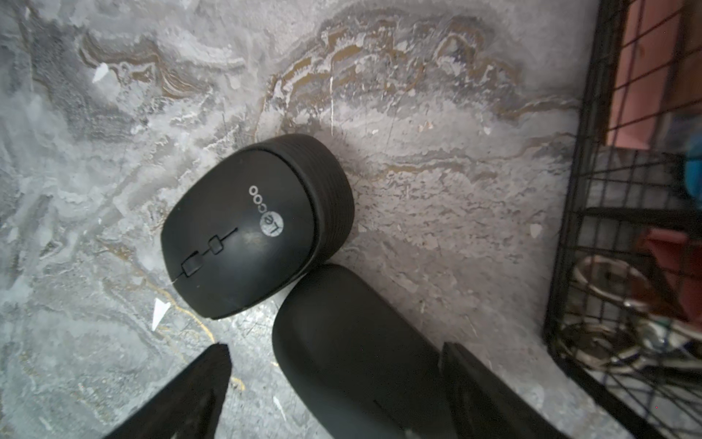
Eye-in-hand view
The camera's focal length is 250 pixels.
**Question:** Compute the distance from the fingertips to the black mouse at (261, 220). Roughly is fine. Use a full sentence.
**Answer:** The black mouse at (261, 220) sits 0.06 metres from the gripper's fingertips.

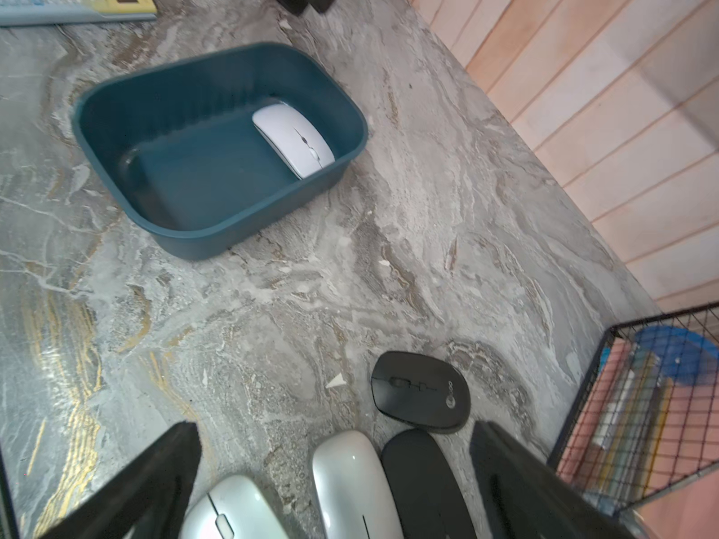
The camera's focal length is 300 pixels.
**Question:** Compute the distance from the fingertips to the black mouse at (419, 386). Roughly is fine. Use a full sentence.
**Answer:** The black mouse at (419, 386) sits 0.19 metres from the gripper's fingertips.

